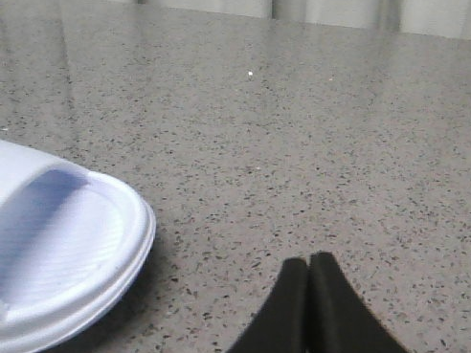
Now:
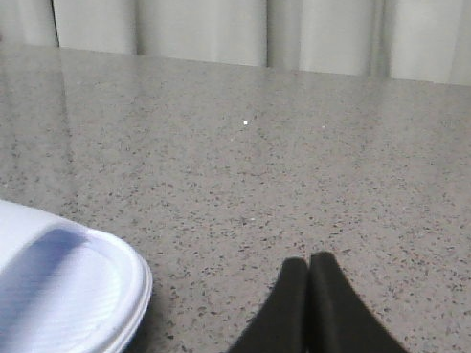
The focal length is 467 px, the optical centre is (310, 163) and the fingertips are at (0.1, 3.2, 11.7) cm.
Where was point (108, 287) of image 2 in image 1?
[110, 228]
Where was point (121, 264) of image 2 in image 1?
[123, 208]
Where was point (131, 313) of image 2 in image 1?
[133, 255]
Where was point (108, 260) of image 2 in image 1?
[111, 203]
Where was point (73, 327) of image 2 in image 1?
[74, 267]
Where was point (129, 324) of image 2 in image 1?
[131, 266]
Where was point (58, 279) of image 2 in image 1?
[60, 220]
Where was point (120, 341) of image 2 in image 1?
[121, 282]
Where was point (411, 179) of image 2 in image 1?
[421, 132]
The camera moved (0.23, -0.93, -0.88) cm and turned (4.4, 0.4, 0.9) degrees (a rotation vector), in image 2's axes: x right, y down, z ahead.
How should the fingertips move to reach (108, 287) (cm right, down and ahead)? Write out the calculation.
Match in image 1: (110, 228)
Lens distortion: small
Without the rotation = (110, 228) rotated by (-4.4, -0.4, -0.9) degrees = (105, 269)
Shift in y = 269 - 287 = -18 px
Pixels from centre = 269 - 163 = 106 px
Depth = (focal length × move down - pixels from centre × move ahead) / shift = (467 × (-0.93) - 106 × (-0.88)) / (-18) = (-434.31 - (-93.28)) / (-18) = -341.03 / (-18) = 18.9 cm
Right of the camera = (x - centre x) × depth / focal length = (108 - 310) × 18.9 / 467 = -8.2 cm
Down from the camera = (y - centre y) × depth / focal length = (287 - 163) × 18.9 / 467 = 5.0 cm
From the fingertips = (right, down, depth) - fingertips = (-8.2, 5.0, 18.9) - (0.1, 3.2, 11.7) = (-8.3, 1.8, 7.2) cm
Would closing now pinch that exact spot? no
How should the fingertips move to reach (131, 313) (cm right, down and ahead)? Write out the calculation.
Match in image 1: (133, 255)
Lens distortion: small
Without the rotation = (133, 255) rotated by (-4.4, -0.4, -0.9) degrees = (128, 296)
Shift in y = 296 - 313 = -17 px
Pixels from centre = 296 - 163 = 133 px
Depth = (focal length × move down - pixels from centre × move ahead) / shift = (467 × (-0.93) - 133 × (-0.88)) / (-17) = (-434.31 - (-117.04)) / (-17) = -317.27 / (-17) = 18.7 cm
Right of the camera = (x - centre x) × depth / focal length = (131 - 310) × 18.7 / 467 = -7.2 cm
Down from the camera = (y - centre y) × depth / focal length = (313 - 163) × 18.7 / 467 = 6.0 cm
From the fingertips = (right, down, depth) - fingertips = (-7.2, 6.0, 18.7) - (0.1, 3.2, 11.7) = (-7.3, 2.8, 7.0) cm
Would closing now pinch that exact spot? no
